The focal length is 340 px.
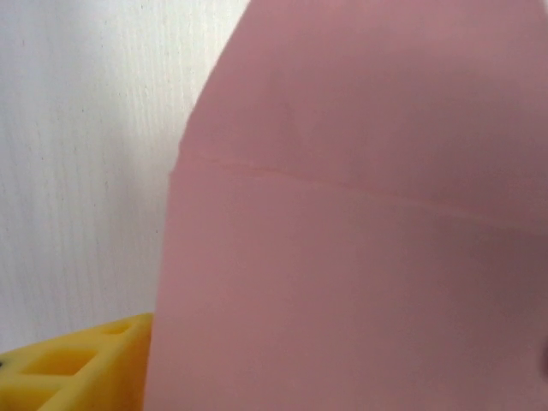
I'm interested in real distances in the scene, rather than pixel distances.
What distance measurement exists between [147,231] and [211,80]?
68 mm

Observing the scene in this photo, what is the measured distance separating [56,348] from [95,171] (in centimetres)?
8.4

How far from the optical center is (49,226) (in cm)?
14.2

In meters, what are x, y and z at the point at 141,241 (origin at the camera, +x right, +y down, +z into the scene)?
(-0.056, 0.015, 0.144)

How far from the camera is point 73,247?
14.4 cm

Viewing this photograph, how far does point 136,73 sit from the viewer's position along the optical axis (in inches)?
5.10

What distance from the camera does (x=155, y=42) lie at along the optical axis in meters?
0.127

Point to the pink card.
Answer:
(360, 258)

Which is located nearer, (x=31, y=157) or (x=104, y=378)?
(x=104, y=378)

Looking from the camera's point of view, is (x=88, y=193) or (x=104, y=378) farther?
(x=88, y=193)

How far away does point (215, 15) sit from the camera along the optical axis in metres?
0.126

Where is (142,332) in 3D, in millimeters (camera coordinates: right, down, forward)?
(-30, 30, 78)

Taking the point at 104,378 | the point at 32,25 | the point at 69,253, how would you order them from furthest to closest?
the point at 69,253 > the point at 32,25 > the point at 104,378

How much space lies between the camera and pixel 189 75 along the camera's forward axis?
130 millimetres

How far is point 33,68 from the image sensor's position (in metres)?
0.128

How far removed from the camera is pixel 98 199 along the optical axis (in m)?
0.140

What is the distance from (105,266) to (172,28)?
10.2cm

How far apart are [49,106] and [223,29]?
75 mm
